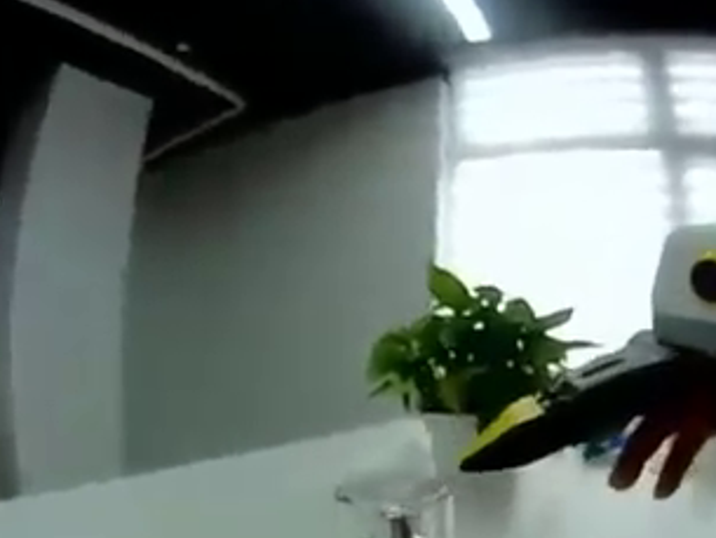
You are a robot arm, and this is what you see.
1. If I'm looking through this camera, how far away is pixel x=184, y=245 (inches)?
~135.8 inches
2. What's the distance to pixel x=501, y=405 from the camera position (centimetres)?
~70.0 centimetres
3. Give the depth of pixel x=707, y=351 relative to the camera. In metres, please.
~0.203 metres
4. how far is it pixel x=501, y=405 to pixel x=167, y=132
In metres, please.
~3.616 metres
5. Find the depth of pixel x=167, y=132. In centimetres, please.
~360.7 centimetres
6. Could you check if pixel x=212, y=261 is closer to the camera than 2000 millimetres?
no
